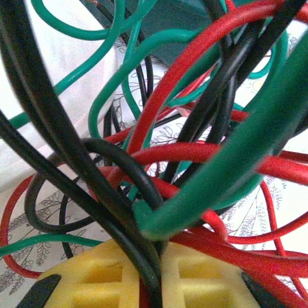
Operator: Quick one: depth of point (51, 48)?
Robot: around 18.2 cm
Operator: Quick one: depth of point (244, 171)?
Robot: around 4.0 cm
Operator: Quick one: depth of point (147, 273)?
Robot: around 6.2 cm
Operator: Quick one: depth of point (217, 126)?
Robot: around 6.6 cm
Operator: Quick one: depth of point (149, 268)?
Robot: around 6.2 cm
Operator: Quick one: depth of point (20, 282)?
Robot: around 12.8 cm
